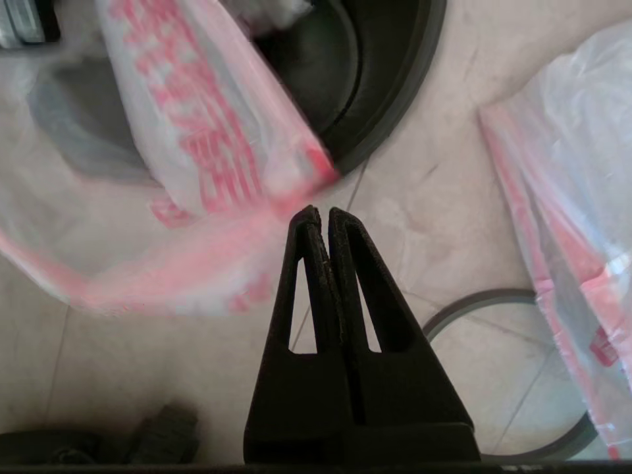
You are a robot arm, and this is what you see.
Where in the image can you see any new bag?

column 613, row 197

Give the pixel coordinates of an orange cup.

Orange cup not visible

The point at column 489, row 133 farther than the point at column 594, row 294 by? No need to be exact.

95 millimeters

Does the point at column 521, row 118 sit beyond the 300 millimeters mark from the camera? Write 1 for yes and 0 for no.

1

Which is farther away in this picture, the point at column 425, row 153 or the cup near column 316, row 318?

No cup in view

